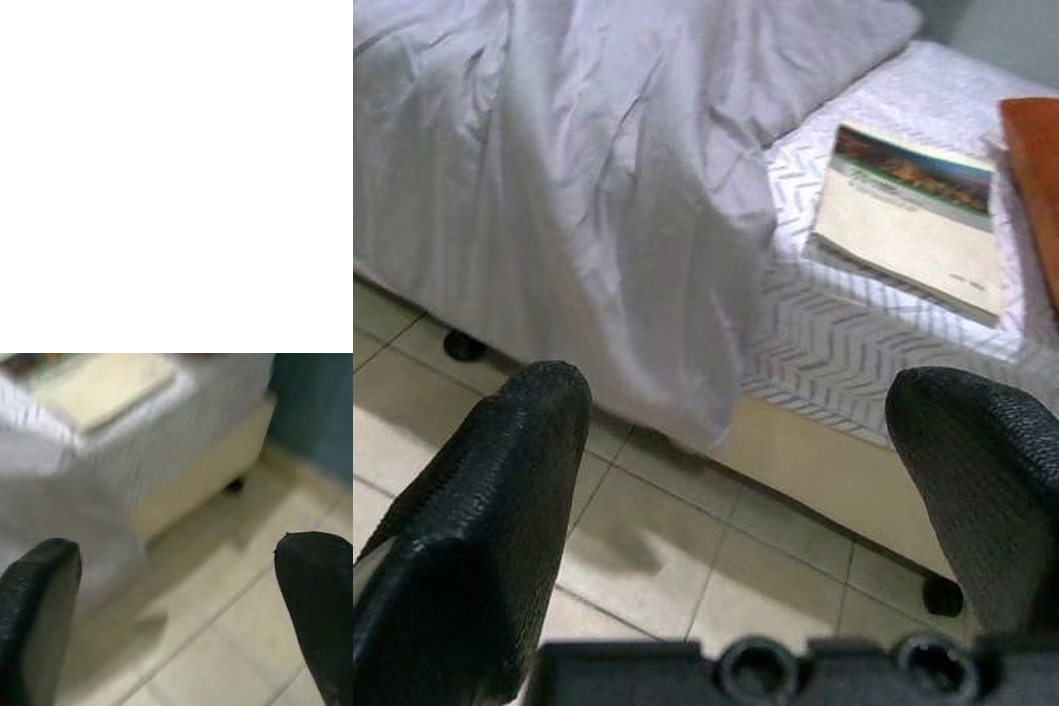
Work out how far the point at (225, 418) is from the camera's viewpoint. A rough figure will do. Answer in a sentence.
It's 75cm away.

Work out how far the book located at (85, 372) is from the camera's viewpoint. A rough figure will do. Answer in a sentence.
It's 59cm away.

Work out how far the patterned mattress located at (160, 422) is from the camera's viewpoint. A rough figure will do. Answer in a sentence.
It's 60cm away.

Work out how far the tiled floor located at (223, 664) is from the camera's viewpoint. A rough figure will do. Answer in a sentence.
It's 79cm away.

